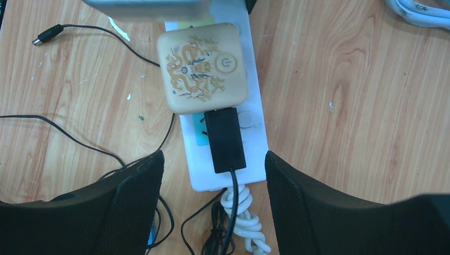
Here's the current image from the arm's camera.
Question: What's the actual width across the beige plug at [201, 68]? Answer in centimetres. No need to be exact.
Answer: 6 cm

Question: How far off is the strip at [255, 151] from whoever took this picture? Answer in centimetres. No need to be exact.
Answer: 21 cm

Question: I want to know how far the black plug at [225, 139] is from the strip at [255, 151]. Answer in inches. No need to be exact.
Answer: 2 in

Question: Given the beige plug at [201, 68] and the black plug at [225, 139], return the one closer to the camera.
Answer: the beige plug

